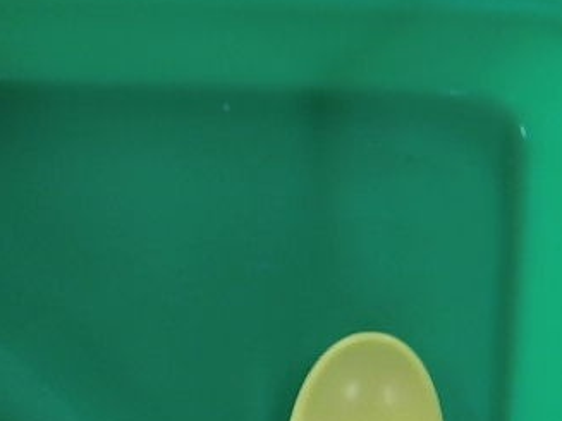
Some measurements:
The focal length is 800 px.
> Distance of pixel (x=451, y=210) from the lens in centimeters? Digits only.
17.3
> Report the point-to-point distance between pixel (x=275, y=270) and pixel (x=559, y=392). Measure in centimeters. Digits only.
6.8
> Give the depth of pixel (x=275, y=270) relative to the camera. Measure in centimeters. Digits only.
17.2
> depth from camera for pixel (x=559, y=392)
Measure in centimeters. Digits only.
17.2
